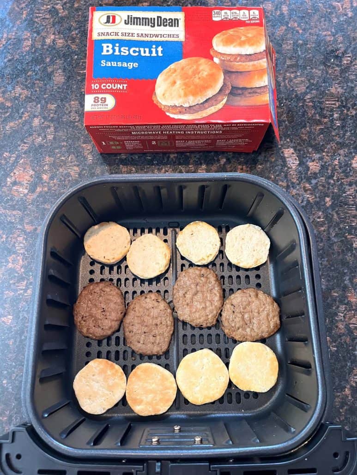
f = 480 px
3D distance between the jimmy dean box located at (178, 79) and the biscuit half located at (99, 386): 0.30 m.
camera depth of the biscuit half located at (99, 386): 0.45 m.
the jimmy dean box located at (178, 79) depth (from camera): 0.44 m.
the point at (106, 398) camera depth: 0.45 m.
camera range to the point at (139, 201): 0.47 m.
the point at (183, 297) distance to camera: 0.47 m.
